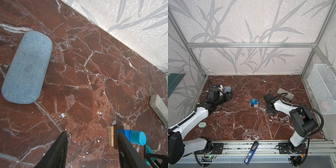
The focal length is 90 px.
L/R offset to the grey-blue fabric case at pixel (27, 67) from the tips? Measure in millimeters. left: 128mm
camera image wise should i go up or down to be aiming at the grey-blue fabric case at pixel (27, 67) up
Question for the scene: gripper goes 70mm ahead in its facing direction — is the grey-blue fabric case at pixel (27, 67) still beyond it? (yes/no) yes
